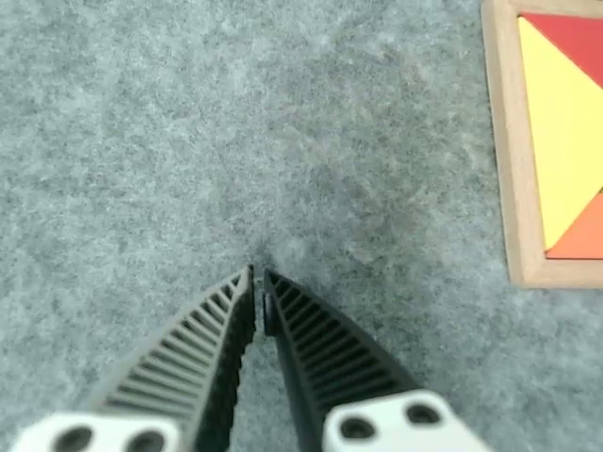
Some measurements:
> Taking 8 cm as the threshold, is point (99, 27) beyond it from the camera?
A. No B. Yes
B
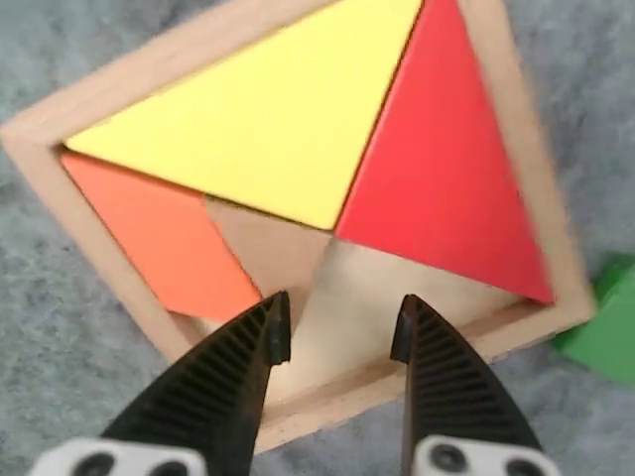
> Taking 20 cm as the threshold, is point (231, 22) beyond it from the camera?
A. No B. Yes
A
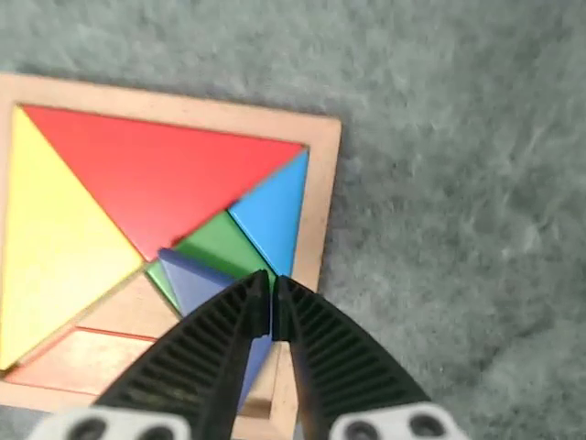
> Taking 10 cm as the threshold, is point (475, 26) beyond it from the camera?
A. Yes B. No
A
